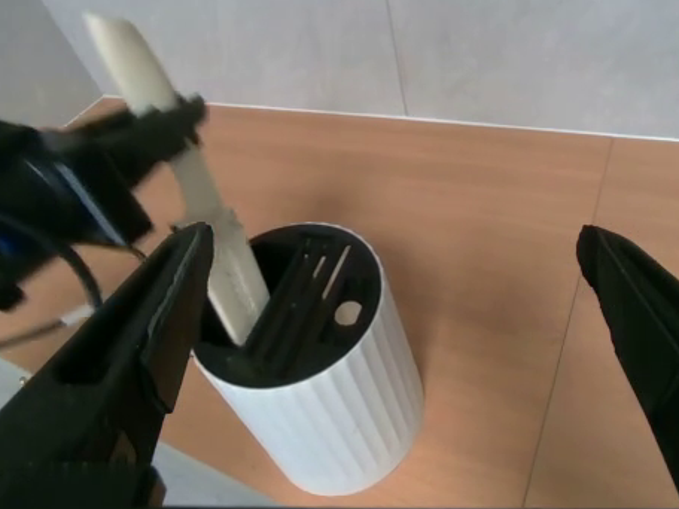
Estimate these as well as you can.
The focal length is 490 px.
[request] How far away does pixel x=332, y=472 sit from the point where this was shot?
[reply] 40.4 centimeters
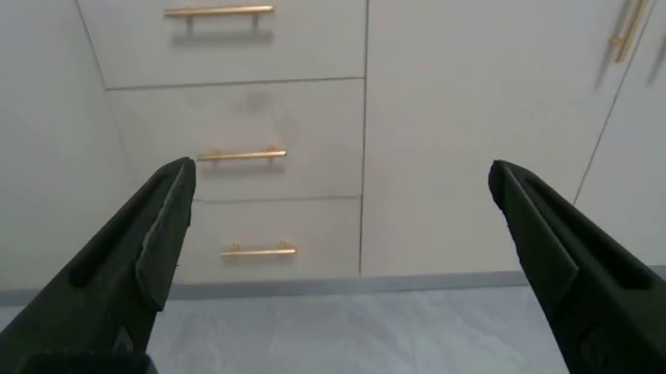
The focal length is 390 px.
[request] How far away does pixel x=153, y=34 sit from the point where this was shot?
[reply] 54.6 centimeters
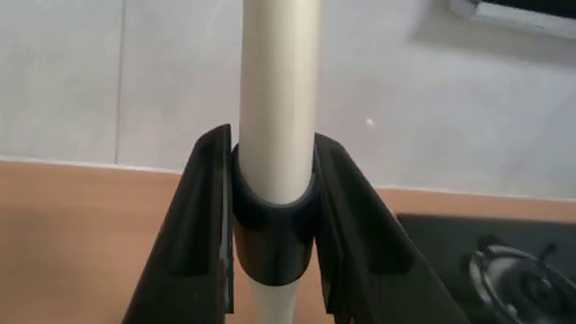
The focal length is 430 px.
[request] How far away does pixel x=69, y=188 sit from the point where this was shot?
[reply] 60.0 centimeters
